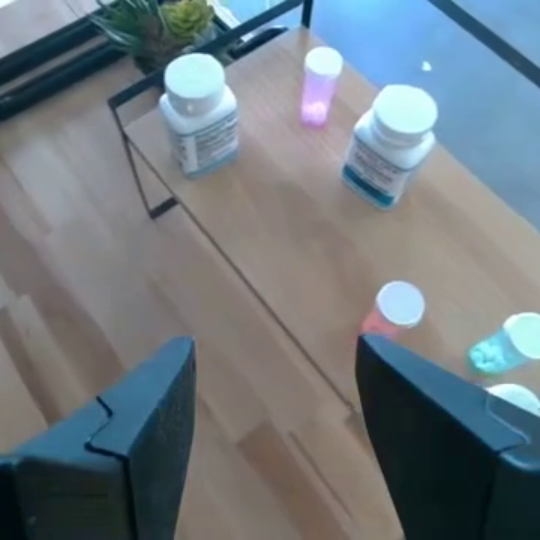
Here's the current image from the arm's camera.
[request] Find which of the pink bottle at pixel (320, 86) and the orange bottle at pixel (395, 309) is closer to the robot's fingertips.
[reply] The answer is the orange bottle.
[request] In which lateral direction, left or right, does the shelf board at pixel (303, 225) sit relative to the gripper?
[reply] Confirmed: right.
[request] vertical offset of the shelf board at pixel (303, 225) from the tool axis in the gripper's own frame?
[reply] In the gripper's own frame, the vertical correction needed to align with the shelf board at pixel (303, 225) is 0.040 m down.
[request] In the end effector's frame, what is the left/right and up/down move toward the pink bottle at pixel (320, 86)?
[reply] In the gripper's own frame, pointing the fingers straight at the pink bottle at pixel (320, 86) calls for a shift of 0.051 m right and 0.058 m up.
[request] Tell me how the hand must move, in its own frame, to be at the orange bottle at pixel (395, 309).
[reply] The gripper should go 0.080 m right, 0.062 m down and 0.157 m forward.
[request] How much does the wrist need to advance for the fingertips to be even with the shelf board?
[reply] That'd be 0.259 m.
